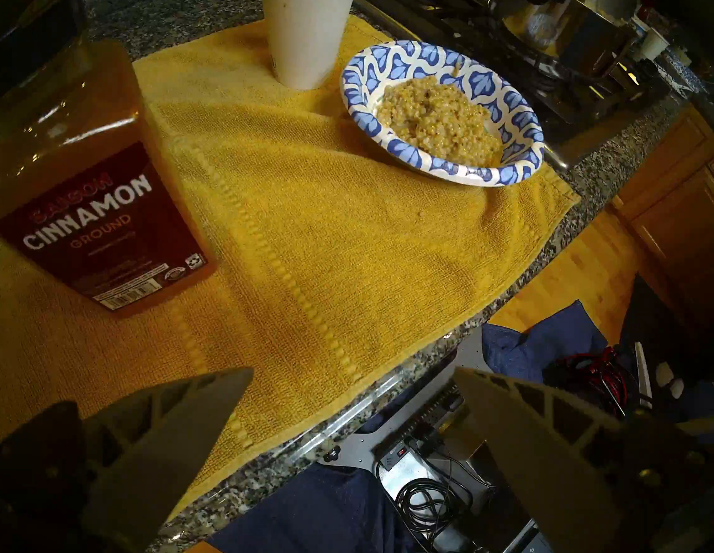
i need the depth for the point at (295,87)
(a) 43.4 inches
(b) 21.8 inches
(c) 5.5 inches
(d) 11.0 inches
d
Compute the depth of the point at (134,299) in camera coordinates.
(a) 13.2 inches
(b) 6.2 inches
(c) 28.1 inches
b
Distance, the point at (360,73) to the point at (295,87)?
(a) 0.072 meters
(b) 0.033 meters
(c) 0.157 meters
a
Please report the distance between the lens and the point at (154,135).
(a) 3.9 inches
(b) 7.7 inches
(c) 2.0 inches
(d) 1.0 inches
a
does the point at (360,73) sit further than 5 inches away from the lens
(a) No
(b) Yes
b
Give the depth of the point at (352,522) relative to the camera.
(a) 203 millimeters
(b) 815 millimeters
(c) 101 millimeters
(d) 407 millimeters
b
